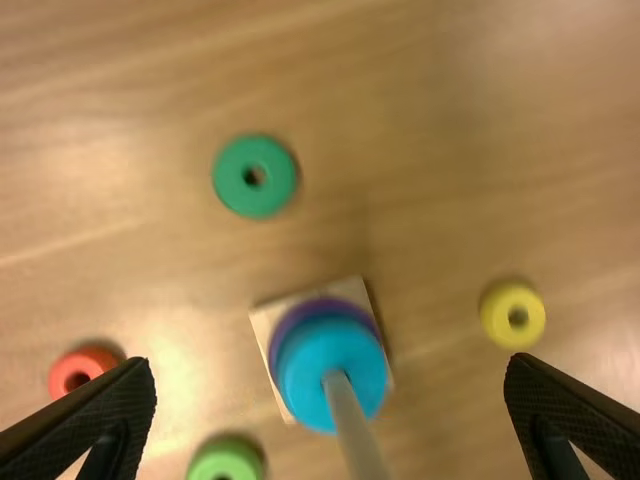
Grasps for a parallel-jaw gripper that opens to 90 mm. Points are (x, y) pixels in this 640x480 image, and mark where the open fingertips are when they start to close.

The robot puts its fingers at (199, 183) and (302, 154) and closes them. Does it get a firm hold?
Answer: Yes

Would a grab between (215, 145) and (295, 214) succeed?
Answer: Yes

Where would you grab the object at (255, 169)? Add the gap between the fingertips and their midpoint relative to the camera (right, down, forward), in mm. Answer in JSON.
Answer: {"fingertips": [[202, 199], [305, 161]], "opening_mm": 79, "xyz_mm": [-50, -42, 285]}

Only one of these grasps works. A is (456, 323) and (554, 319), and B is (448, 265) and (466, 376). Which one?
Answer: A

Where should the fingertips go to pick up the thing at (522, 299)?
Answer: [[492, 355], [519, 272]]

